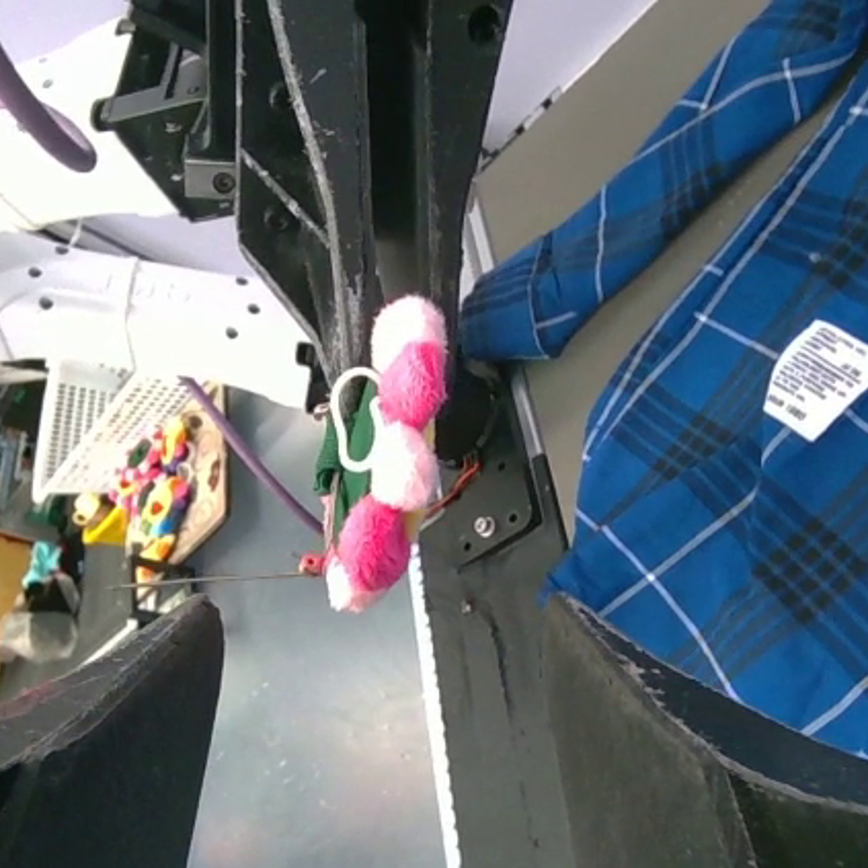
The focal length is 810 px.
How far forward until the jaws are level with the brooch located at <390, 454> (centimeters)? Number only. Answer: 1.6
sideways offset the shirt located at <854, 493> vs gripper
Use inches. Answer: right by 8.2
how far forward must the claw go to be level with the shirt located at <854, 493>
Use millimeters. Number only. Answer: 150
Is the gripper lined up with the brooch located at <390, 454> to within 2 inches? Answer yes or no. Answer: yes
